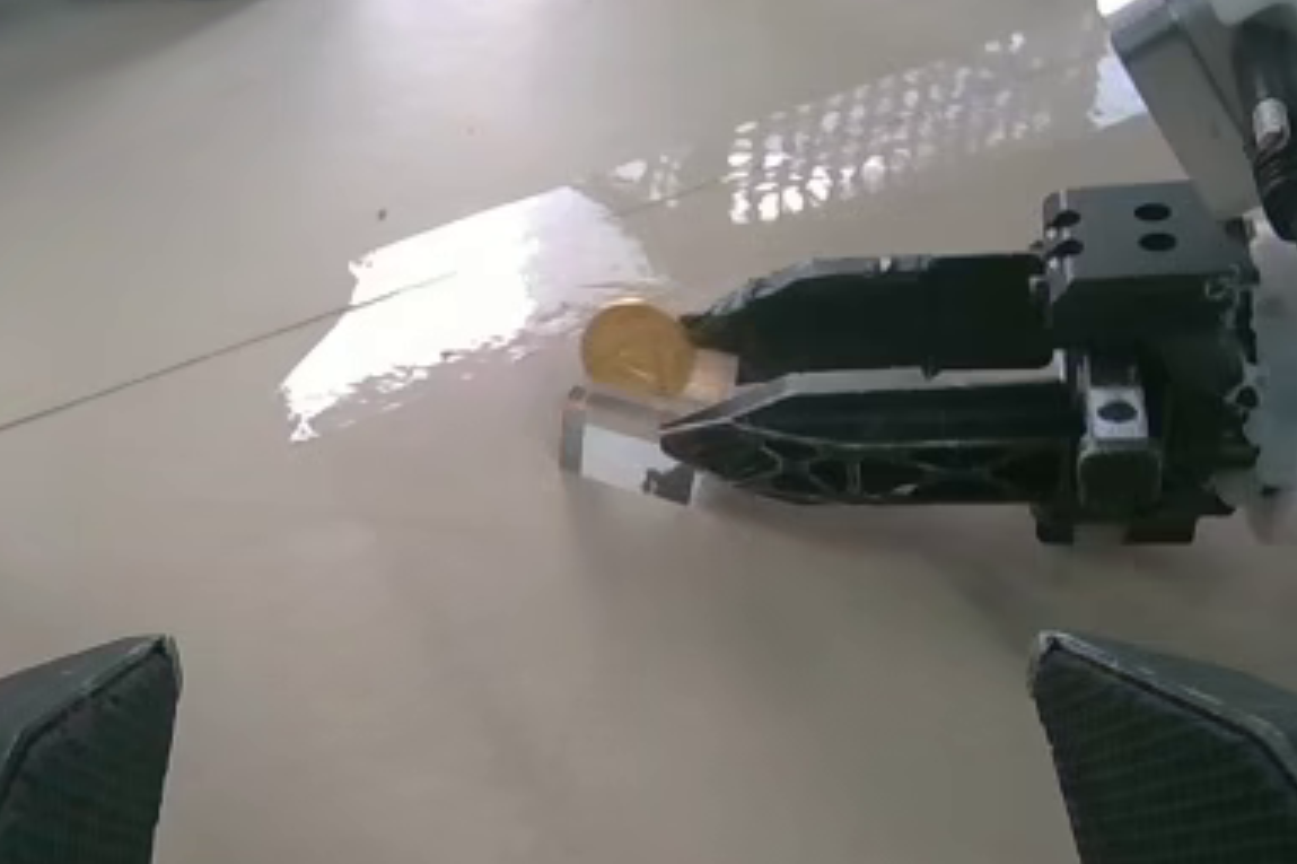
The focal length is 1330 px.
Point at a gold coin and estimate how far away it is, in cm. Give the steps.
Pixel: (638, 347)
Opposite edges: (588, 334), (696, 361)
Apparent size = sqrt((696 - 588)^2 + (361 - 334)^2) = 111 px
Physical size ≈ 2.4 cm
Depth = focal length * physical size / apparent size = 1330 * 2.4 / 111 = 28.8 cm
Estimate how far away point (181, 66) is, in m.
0.422
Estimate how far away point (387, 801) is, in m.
0.230
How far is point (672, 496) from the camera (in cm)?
28.2
